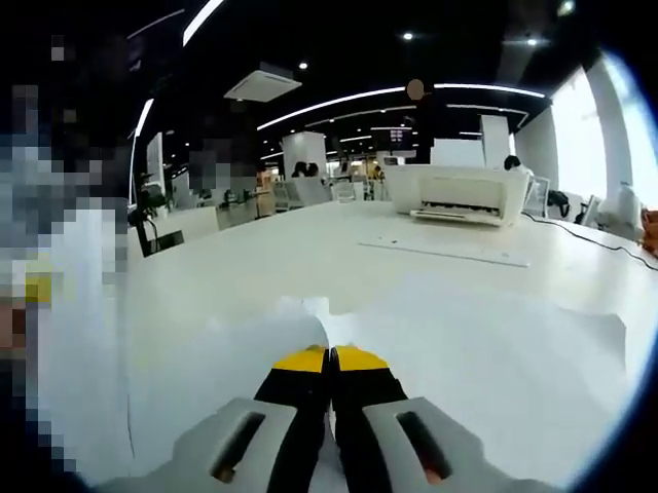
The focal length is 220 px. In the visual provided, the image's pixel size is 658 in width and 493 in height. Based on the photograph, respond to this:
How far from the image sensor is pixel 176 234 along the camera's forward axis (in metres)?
1.54

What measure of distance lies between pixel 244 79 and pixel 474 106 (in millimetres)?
4831

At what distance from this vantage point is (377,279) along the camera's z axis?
24.5 cm

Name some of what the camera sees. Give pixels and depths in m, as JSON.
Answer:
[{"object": "table", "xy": [308, 247], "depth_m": 0.387}]

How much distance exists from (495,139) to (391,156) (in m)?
3.48

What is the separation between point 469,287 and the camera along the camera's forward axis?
20.2 cm

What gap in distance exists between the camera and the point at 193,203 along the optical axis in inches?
117.37

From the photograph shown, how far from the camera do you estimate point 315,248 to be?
0.38 metres

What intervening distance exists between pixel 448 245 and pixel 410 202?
1.008 feet

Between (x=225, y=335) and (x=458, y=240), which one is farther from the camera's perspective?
(x=458, y=240)

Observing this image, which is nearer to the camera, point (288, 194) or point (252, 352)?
point (252, 352)

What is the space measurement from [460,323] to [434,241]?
23.0 cm

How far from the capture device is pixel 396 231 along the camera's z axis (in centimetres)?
43.7

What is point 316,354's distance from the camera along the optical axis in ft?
0.32

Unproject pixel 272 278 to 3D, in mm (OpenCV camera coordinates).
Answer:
(-73, 38, 269)

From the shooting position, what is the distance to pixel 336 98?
3.65m

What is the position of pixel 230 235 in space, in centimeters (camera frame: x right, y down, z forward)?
(-26.4, -3.6, 53.4)

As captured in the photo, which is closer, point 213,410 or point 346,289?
point 213,410
